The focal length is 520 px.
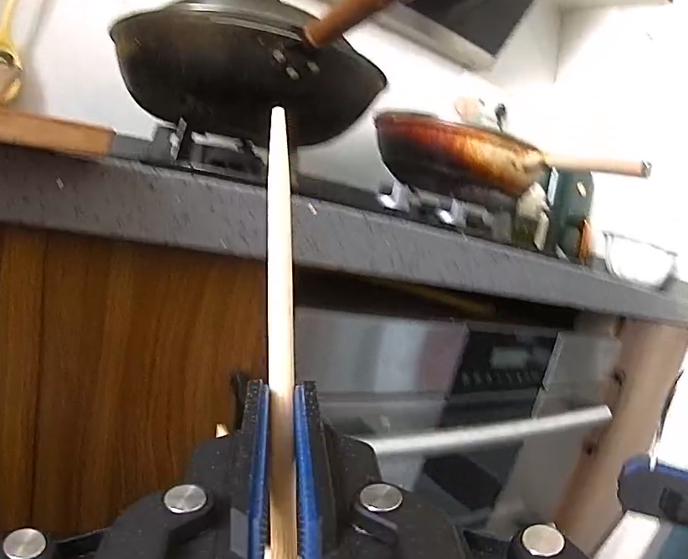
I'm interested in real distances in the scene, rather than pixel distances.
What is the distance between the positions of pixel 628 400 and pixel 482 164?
51.3 centimetres

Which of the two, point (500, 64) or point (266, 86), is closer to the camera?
point (266, 86)

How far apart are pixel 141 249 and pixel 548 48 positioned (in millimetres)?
1406

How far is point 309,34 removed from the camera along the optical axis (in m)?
0.441

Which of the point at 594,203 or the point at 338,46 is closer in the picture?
the point at 338,46

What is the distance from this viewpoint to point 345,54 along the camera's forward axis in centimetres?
51.2

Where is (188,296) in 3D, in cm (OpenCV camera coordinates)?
(-10.8, 1.2, 34.9)

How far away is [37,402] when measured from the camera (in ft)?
0.999

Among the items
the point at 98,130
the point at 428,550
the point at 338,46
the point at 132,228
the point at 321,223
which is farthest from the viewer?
the point at 338,46

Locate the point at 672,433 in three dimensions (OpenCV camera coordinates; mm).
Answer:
(779, 354, 989)

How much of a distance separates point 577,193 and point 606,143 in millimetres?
207

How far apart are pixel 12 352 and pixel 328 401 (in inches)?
10.32

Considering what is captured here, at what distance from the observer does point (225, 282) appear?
36.2 centimetres

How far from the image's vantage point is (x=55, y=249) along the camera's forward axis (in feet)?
0.953

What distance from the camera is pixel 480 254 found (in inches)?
17.97

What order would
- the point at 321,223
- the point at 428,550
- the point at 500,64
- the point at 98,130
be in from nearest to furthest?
the point at 428,550, the point at 98,130, the point at 321,223, the point at 500,64

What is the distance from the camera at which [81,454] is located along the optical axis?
33.1cm

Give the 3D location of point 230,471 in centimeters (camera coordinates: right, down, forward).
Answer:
(-2.0, 3.5, 8.7)

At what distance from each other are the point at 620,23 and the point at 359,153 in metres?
0.886

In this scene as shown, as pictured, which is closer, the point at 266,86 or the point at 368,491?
the point at 368,491

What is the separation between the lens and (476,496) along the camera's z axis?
62.7 cm

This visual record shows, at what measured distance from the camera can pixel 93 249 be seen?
0.304m

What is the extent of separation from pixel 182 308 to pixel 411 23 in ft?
2.914
